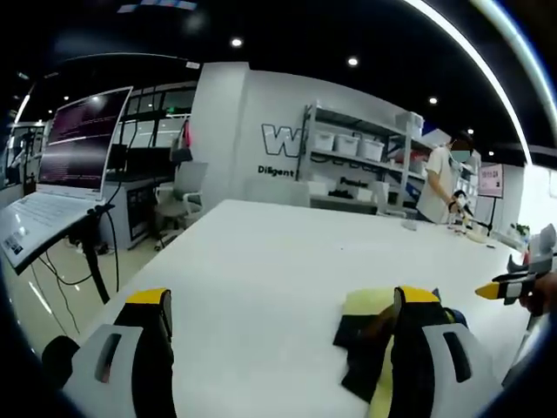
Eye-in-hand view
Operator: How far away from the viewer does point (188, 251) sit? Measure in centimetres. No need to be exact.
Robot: 39 centimetres
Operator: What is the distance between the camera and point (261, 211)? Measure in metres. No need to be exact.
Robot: 0.88 metres
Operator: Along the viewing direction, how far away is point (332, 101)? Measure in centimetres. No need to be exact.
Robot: 260 centimetres
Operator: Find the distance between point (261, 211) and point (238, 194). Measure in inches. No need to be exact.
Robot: 75 inches
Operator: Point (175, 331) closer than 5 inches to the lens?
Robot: no
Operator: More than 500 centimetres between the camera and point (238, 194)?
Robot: no
